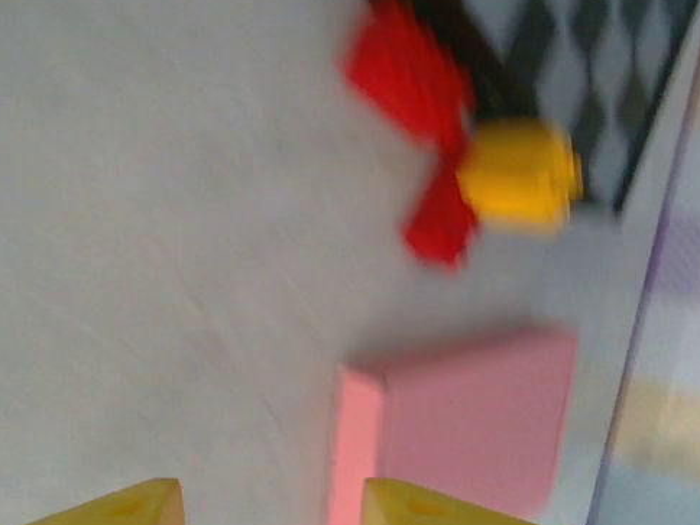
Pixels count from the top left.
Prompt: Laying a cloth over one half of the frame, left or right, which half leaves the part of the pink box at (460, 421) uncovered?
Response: Left.

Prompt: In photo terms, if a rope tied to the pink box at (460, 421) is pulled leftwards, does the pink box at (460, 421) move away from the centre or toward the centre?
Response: Toward the centre.

